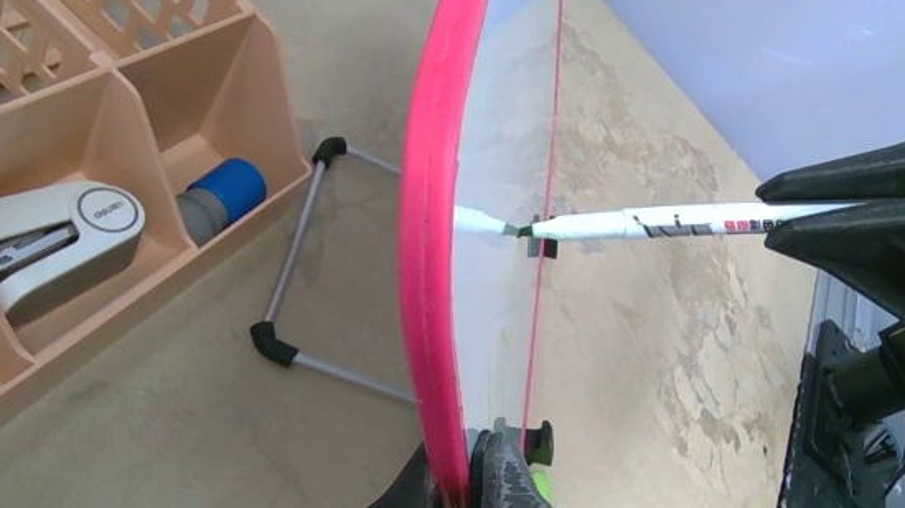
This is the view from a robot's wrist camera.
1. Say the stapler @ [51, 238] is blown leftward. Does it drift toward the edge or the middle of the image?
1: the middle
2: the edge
2
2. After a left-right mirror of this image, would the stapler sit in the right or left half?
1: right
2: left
1
